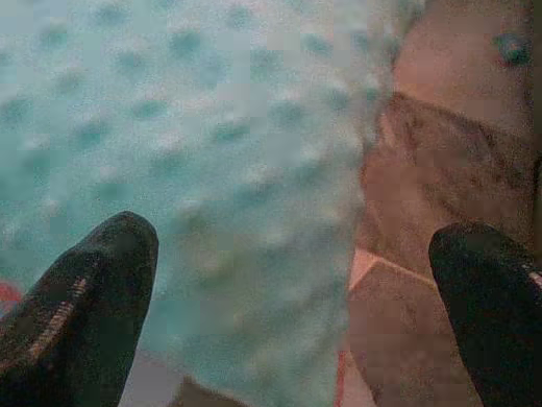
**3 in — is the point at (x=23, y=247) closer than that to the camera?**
No.

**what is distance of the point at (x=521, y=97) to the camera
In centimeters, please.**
80.7 cm.

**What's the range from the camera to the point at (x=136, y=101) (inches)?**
5.1 in.

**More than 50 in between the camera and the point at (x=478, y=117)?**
No.

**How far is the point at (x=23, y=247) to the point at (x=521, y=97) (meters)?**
0.899 m.

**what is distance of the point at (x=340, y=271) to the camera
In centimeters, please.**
13.8 cm.

